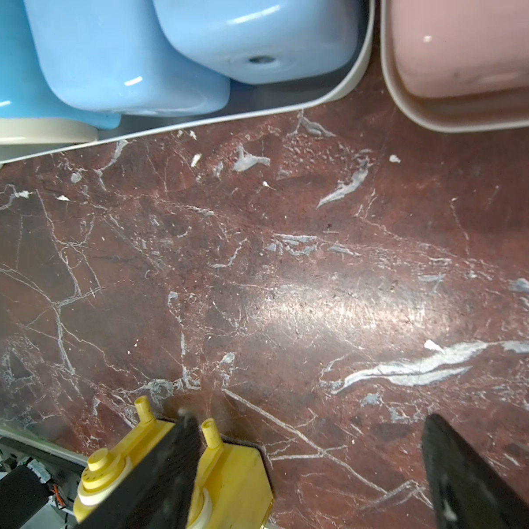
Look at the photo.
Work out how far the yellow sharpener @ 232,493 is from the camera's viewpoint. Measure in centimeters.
22.1 cm

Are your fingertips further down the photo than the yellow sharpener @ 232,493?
no

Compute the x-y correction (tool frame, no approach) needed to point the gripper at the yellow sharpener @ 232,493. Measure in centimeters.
left 5.8 cm / down 15.5 cm

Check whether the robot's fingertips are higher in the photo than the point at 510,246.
no

